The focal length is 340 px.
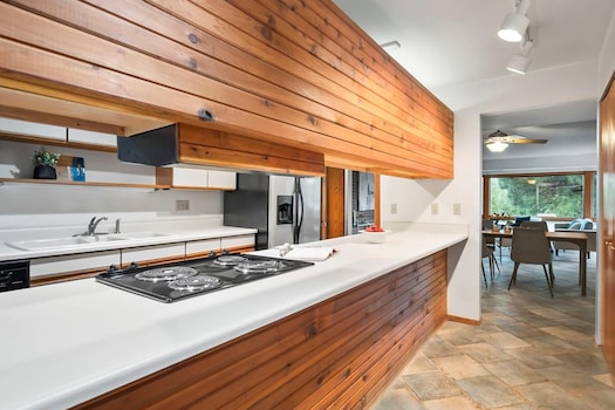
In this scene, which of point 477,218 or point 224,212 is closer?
point 477,218

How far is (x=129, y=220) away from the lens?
11.4ft

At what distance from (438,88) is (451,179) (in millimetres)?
987

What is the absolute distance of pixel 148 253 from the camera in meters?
2.91

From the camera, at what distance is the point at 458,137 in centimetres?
339

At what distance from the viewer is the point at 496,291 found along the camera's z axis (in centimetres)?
451

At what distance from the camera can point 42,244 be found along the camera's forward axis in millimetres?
2768

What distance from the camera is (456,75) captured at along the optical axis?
322cm

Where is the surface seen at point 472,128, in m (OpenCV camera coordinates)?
(1.66, -0.77, 3.32)

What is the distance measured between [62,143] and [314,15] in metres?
2.37

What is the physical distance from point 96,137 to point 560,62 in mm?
3992

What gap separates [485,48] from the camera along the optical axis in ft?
8.62

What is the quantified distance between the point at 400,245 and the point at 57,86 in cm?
220

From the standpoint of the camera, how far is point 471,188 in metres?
3.31

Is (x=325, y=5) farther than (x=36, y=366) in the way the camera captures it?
Yes

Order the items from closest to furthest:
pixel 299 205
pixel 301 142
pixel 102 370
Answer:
pixel 102 370, pixel 301 142, pixel 299 205

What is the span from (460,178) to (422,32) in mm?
1553

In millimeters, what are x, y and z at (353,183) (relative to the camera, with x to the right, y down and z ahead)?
(794, -372, 5803)

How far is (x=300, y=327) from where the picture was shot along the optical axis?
4.69 feet

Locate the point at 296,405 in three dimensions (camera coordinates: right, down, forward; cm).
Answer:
(-4, 84, 145)

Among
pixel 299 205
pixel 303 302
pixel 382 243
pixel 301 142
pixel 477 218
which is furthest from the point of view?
pixel 299 205

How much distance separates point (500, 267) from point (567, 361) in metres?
4.06

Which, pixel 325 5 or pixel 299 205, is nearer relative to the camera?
pixel 325 5
